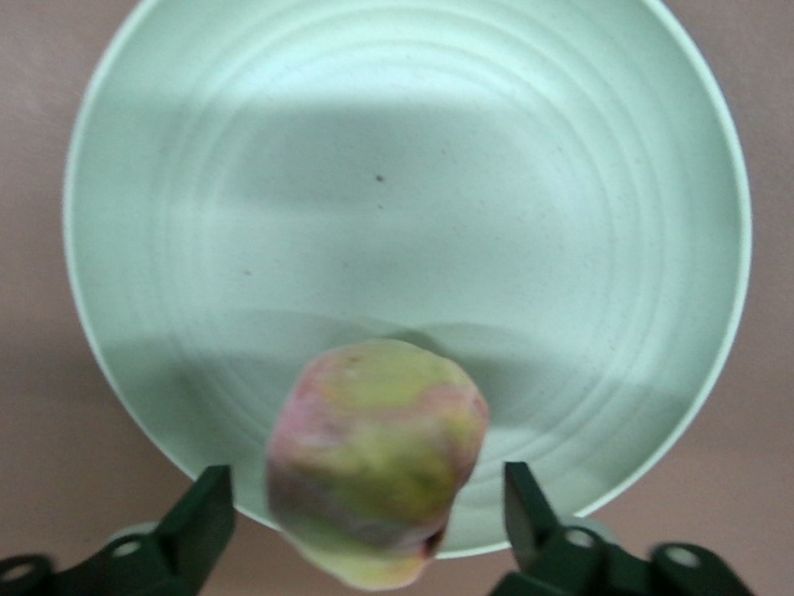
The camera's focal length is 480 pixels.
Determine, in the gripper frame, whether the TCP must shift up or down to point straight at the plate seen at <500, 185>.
You'd move up.
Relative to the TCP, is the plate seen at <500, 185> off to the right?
Yes
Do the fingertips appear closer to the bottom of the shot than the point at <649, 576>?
No.
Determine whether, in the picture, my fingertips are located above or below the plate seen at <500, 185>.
In the picture, the fingertips are below the plate seen at <500, 185>.
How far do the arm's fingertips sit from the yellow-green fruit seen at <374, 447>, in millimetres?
It's 42 millimetres.
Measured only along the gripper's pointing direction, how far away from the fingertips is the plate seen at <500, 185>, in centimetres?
About 1.1 centimetres, forward only.
